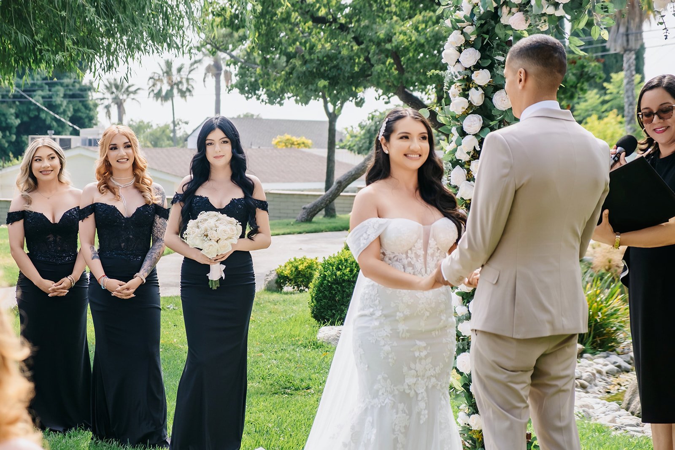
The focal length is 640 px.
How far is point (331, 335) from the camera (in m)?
8.77
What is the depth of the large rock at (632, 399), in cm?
662.9
